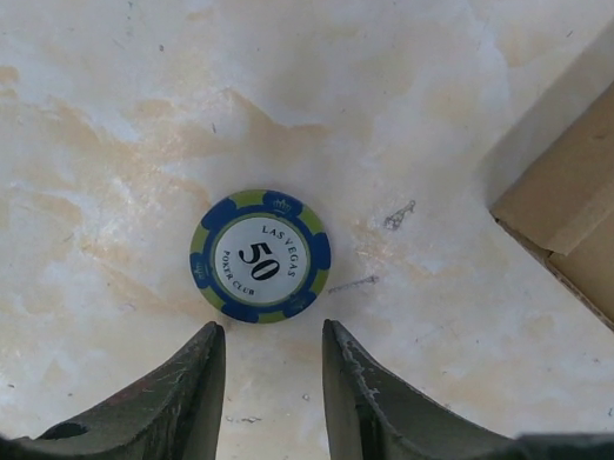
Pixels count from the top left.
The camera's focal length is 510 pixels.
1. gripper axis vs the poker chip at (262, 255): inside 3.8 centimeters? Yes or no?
yes
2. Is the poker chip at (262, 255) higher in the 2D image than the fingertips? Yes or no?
yes
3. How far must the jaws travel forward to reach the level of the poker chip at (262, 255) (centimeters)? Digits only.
1.3
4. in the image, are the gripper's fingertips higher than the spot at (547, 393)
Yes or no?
yes
